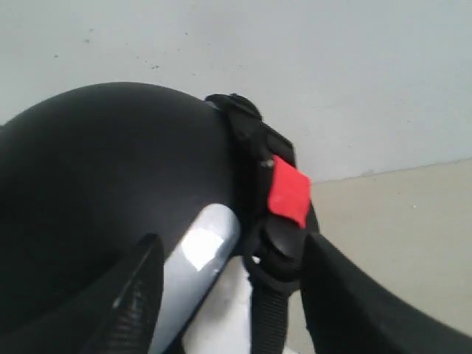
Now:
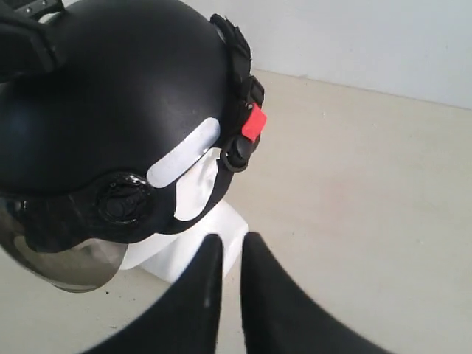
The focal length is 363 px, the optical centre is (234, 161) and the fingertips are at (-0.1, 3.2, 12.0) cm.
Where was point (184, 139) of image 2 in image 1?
[178, 244]
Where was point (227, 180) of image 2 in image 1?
[278, 312]
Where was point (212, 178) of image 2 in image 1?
[247, 313]
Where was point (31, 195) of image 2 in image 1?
out of view
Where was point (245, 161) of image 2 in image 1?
[298, 265]
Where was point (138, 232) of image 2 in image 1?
out of view
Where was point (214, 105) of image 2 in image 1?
[218, 184]
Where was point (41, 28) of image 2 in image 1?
out of view
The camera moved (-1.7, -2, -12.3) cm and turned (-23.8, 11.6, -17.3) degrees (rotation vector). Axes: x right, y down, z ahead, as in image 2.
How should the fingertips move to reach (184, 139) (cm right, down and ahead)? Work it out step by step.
Match in image 1: (178, 244)
Lens distortion: small
Without the rotation = (178, 244) rotated by (23.8, -11.6, 17.3) degrees = (99, 59)
Parallax in x = 99 − 184 = -85 px
Pixels from centre = 99 − 234 = -135 px
Depth = (focal length × move right − pixels from centre × move ahead) / parallax = (363 × (-1.7) − (-135) × (-12.3)) / (-85) = (-617.1 − 1660.5) / (-85) = -2277.6 / (-85) = 26.8 cm
Right of the camera = (x − centre x) × depth / focal length = (184 − 234) × 26.8 / 363 = -3.7 cm
Down from the camera = (y − centre y) × depth / focal length = (139 − 161) × 26.8 / 363 = -1.6 cm
Offset = (right, down, depth) − fingertips = (-3.7, -1.6, 26.8) − (-0.1, 3.2, 12.0) = (-3.6, -4.8, 14.8) cm
Would closing now pinch that exact spot? no
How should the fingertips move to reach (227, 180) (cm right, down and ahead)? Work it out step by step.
Match in image 1: (278, 312)
Lens distortion: small
Without the rotation = (278, 312) rotated by (23.8, -11.6, 17.3) degrees = (182, 150)
Parallax in x = 182 − 227 = -45 px
Pixels from centre = 182 − 234 = -52 px
Depth = (focal length × move right − pixels from centre × move ahead) / parallax = (363 × (-1.7) − (-52) × (-12.3)) / (-45) = (-617.1 − 639.6) / (-45) = -1256.7 / (-45) = 27.9 cm
Right of the camera = (x − centre x) × depth / focal length = (227 − 234) × 27.9 / 363 = -0.5 cm
Down from the camera = (y − centre y) × depth / focal length = (180 − 161) × 27.9 / 363 = 1.5 cm
Offset = (right, down, depth) − fingertips = (-0.5, 1.5, 27.9) − (-0.1, 3.2, 12.0) = (-0.4, -1.7, 15.9) cm
Would closing now pinch that exact spot? no
